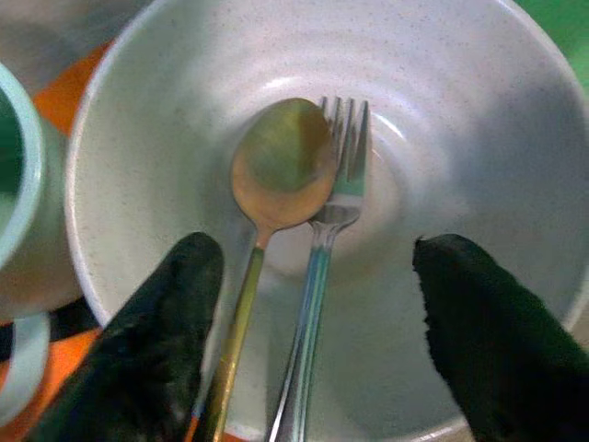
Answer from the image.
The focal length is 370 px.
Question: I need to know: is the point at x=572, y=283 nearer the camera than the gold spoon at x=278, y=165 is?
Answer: yes

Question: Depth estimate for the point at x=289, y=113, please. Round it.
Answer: Depth: 0.14 m.

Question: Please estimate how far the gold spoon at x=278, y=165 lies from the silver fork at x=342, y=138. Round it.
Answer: About 0.03 m, straight-line.

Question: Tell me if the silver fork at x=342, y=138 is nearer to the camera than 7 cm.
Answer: no

